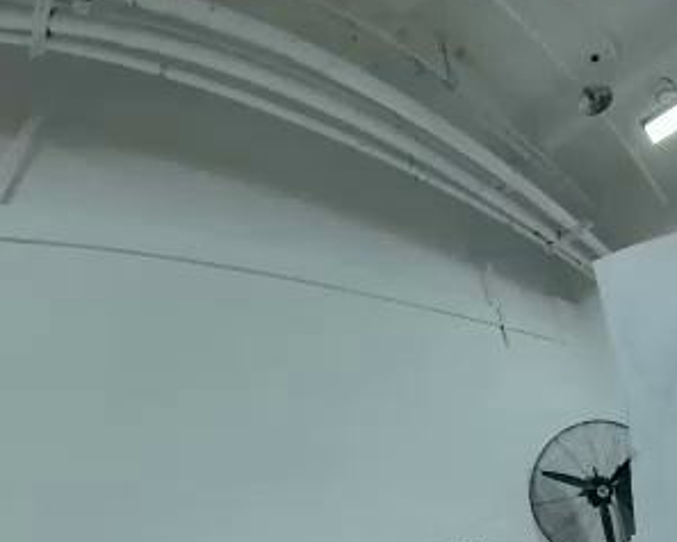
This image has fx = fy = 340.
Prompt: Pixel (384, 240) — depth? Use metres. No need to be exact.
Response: The distance from the camera to pixel (384, 240) is 2.0 m.

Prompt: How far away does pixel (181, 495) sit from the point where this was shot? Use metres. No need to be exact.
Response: In this image, the depth of pixel (181, 495) is roughly 0.9 m.

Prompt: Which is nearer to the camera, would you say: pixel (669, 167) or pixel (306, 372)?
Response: Between pixel (669, 167) and pixel (306, 372), the one that comes first in depth is pixel (306, 372).

